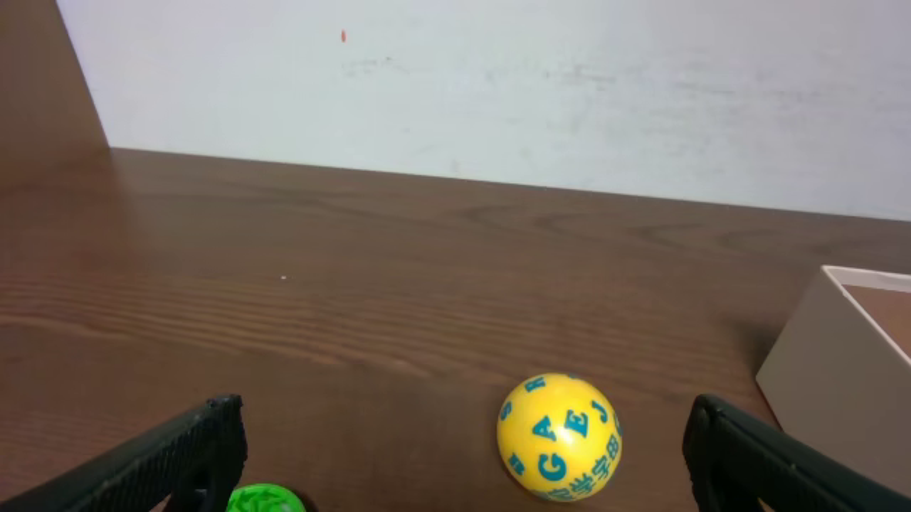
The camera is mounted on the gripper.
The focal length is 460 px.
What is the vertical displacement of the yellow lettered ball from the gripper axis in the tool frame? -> 3.9 inches down
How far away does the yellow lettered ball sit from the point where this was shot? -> about 8.8 inches
